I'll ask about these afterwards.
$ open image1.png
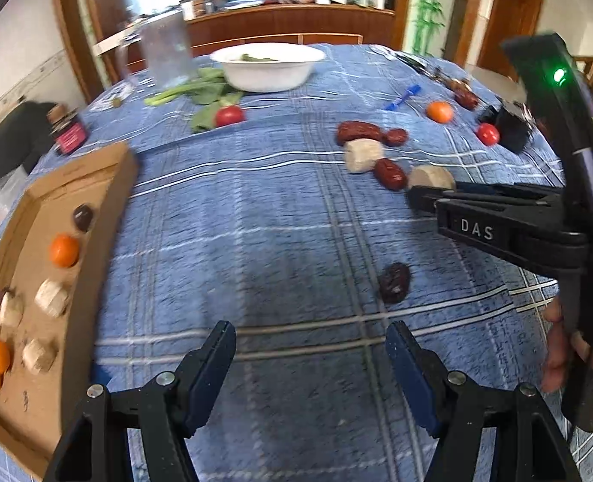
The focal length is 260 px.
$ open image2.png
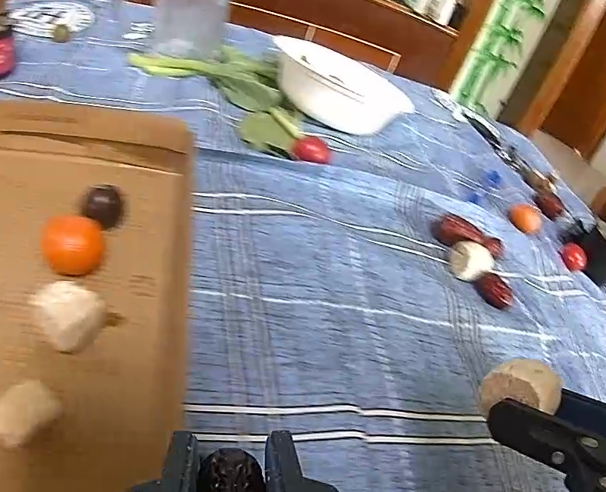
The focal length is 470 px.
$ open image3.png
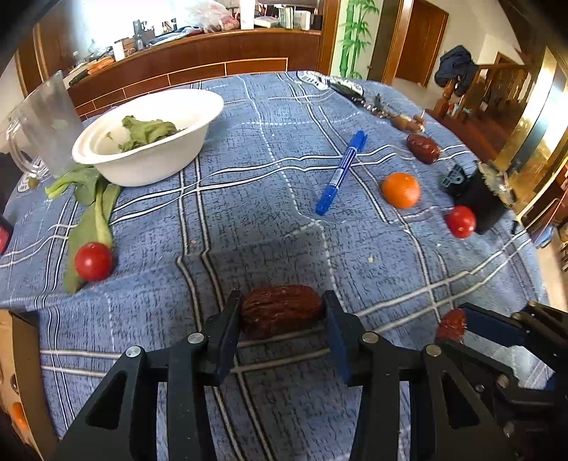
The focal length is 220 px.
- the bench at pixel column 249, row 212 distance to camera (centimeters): 15.7
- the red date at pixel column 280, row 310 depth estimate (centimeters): 10.4
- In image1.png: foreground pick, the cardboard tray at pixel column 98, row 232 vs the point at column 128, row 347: point at column 128, row 347
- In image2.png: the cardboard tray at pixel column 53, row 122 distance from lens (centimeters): 27.3
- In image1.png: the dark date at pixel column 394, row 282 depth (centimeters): 14.8
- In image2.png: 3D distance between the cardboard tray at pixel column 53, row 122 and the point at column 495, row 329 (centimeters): 34.0
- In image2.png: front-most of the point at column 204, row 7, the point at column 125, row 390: point at column 125, row 390
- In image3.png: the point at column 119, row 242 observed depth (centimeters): 13.9
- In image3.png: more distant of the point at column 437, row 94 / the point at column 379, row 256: point at column 437, row 94
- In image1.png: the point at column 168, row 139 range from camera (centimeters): 25.9
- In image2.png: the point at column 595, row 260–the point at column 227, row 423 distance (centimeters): 45.2
